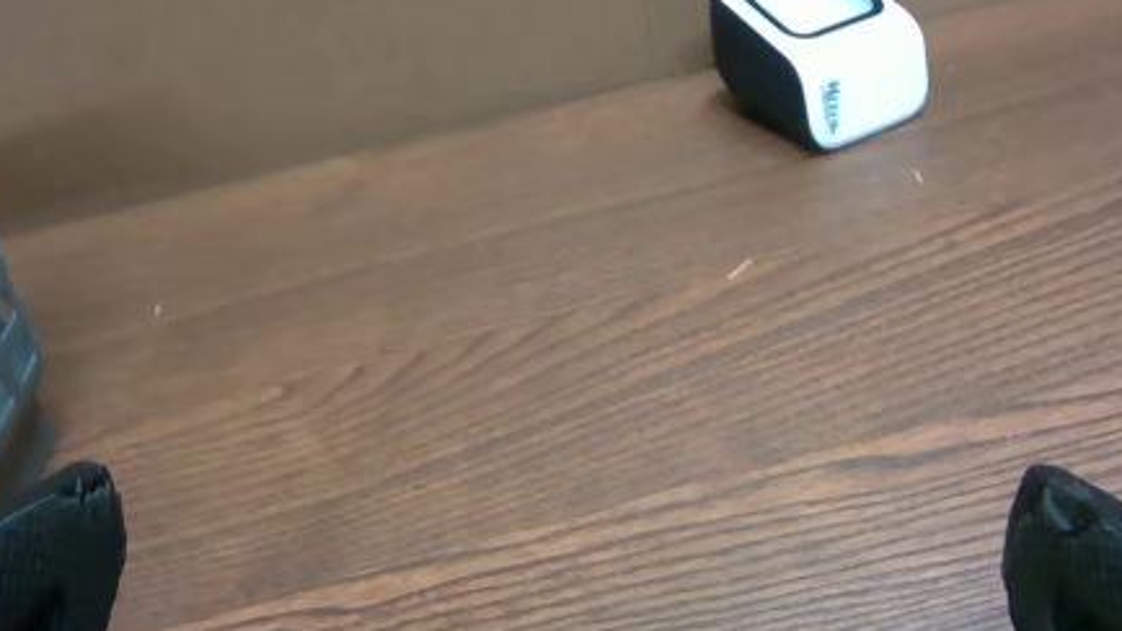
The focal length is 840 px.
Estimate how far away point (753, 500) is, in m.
0.295
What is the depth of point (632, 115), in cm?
59.3
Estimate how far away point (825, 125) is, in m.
0.484
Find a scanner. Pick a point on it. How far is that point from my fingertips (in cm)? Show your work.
Where the fingertips would meet: at (545, 511), depth: about 9.5 cm
Scanner: at (823, 42), depth: about 47.7 cm
Forward = object depth - fingertip depth = 47.7 - 9.5 = 38.2 cm
Right of the fingertips: about 15.4 cm
Down from the fingertips: about -13.2 cm
Total distance = sqrt(forward^2 + right^2 + down^2) = sqrt(38.2^2 + 15.4^2 + (-13.2)^2) = 43.3 cm
